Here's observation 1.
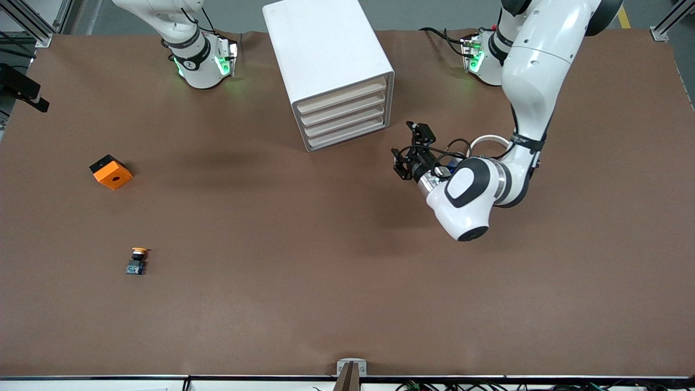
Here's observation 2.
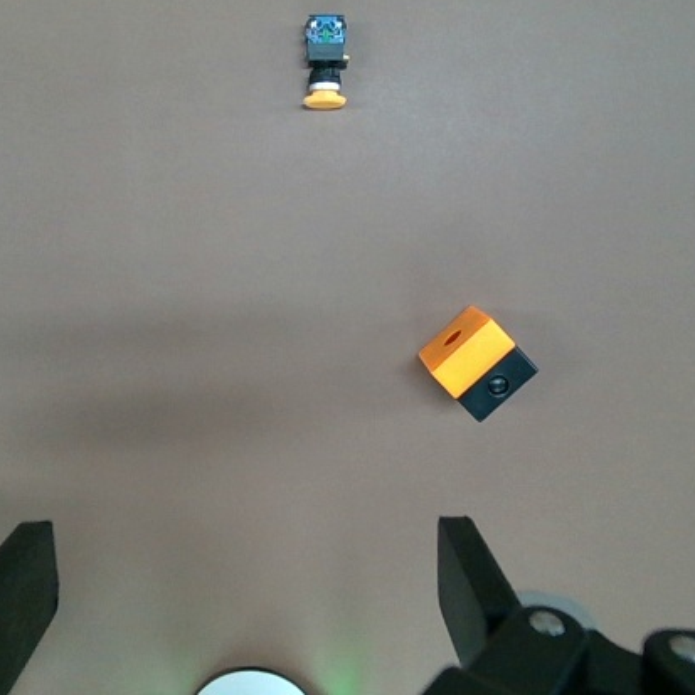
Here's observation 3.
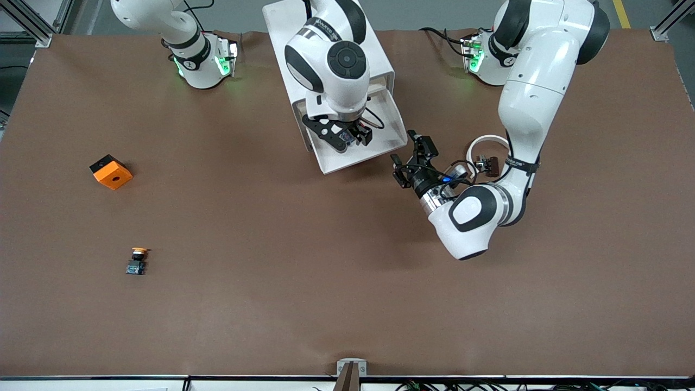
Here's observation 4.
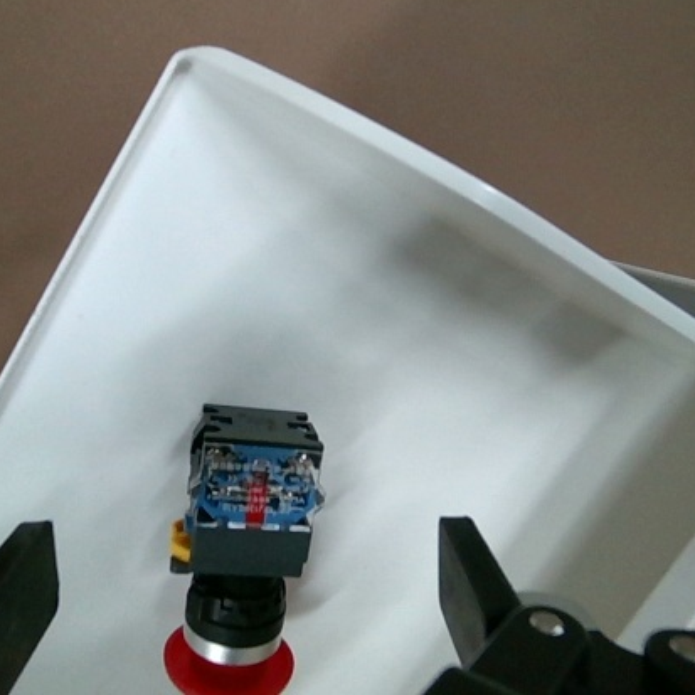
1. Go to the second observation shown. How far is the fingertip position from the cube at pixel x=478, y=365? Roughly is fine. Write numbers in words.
Eighteen inches
